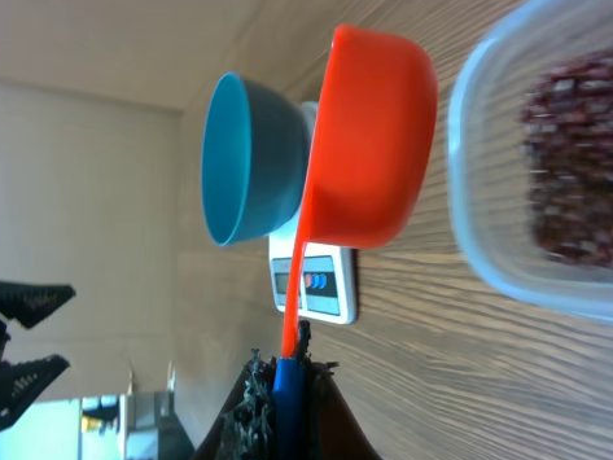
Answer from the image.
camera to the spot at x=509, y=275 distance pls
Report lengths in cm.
16.5 cm

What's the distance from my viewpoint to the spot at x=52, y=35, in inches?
29.7 in

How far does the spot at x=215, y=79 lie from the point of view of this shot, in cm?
85.2 cm

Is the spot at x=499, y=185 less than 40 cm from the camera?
Yes

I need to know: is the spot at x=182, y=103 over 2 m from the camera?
No

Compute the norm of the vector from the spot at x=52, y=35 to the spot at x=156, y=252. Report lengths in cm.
57.7 cm

